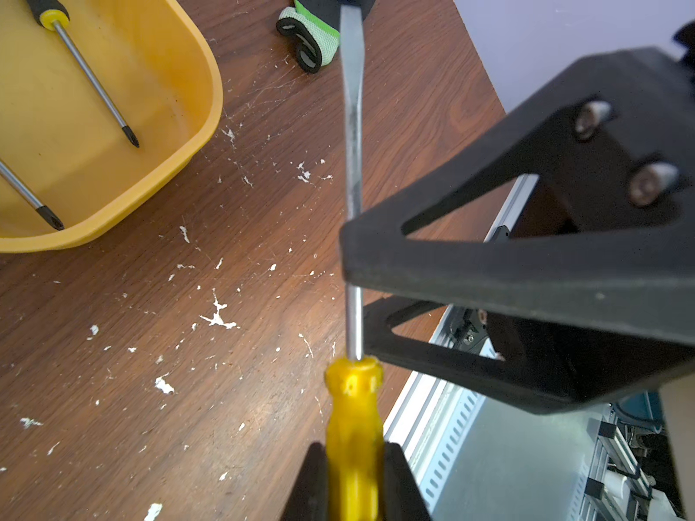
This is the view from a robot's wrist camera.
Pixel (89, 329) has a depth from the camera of 0.194 m.
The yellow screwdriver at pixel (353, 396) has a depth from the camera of 0.076 m.
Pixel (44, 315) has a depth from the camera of 0.184 m.
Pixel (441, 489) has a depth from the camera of 0.337 m.
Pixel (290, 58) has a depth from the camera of 0.298 m.
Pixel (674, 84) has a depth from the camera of 0.067 m.
